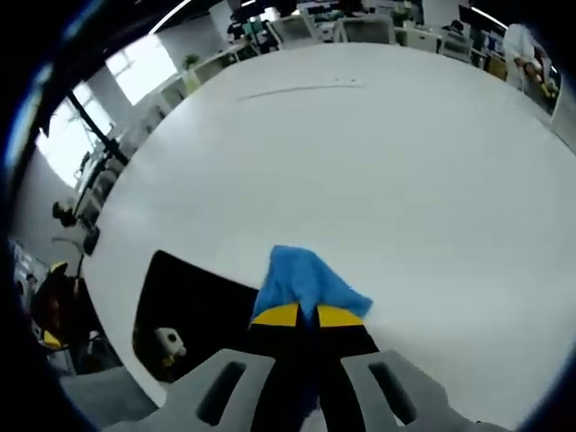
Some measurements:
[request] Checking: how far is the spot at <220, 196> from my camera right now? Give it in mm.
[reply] 217 millimetres
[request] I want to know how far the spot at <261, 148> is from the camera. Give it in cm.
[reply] 24.2 centimetres
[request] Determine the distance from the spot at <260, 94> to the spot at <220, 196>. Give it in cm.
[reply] 29.4 centimetres
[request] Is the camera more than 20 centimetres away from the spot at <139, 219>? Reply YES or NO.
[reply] YES
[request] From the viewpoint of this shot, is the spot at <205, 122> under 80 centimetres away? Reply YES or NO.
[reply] YES
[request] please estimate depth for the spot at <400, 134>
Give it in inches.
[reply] 7.9 inches
